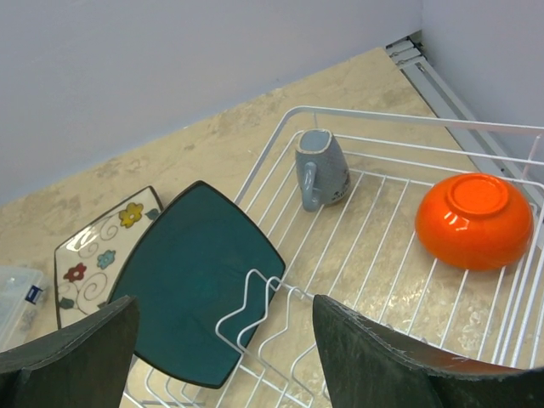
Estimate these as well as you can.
**Question:** To centre the orange bowl at (473, 221) in the photo, should the camera be panned left or right?
**Answer:** right

**Question:** Relative to the grey-blue mug, is a leftward gripper move in the camera view a move toward or away from it?
**Answer:** away from

